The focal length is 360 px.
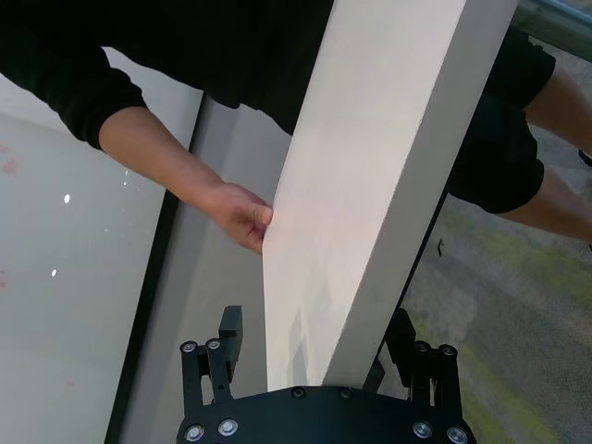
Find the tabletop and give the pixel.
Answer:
(370, 166)

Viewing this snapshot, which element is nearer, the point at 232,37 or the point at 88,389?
the point at 232,37

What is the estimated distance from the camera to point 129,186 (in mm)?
1310

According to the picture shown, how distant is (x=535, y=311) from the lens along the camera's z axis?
0.94m

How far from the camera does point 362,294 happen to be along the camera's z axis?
0.407ft

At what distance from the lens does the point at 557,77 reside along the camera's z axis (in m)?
0.65

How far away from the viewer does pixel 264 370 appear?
5.254 ft

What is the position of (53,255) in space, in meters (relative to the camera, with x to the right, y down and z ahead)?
(-0.878, 0.110, 1.325)

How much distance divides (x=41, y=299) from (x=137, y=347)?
402 mm

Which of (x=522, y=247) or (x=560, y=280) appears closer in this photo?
(x=560, y=280)

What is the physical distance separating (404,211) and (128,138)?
19.75 inches

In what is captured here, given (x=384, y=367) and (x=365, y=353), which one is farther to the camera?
(x=384, y=367)

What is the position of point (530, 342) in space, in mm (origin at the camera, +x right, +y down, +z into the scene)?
(614, 301, 924)

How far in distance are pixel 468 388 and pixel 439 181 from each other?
118.8 centimetres

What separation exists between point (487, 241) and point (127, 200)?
1251 mm

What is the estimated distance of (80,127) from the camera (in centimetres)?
52.7

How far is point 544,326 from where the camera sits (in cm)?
90.0

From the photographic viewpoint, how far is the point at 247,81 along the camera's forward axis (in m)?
0.56
